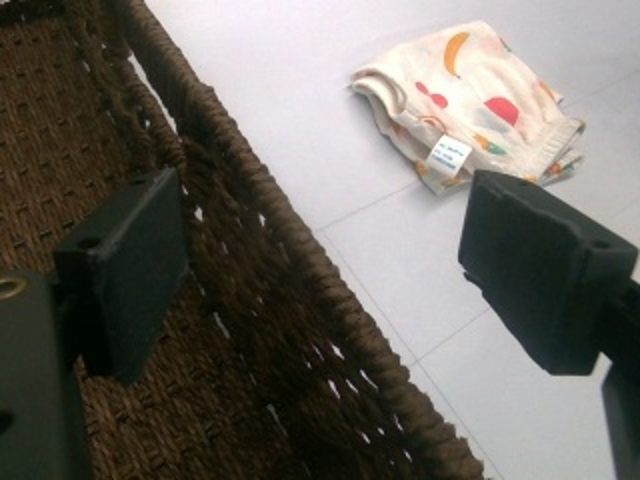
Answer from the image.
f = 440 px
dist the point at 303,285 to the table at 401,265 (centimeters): 15.1
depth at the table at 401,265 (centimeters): 26.2
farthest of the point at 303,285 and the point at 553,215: point at 303,285
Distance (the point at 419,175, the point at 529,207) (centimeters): 21.3
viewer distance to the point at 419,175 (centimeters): 29.9
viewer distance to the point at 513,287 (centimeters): 9.5
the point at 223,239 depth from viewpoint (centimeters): 16.8
